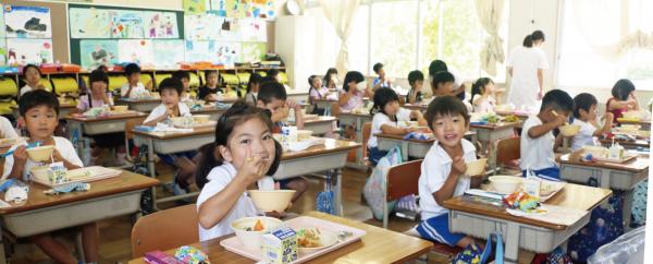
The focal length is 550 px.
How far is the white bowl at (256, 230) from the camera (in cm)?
166.3
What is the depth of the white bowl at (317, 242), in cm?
170.6
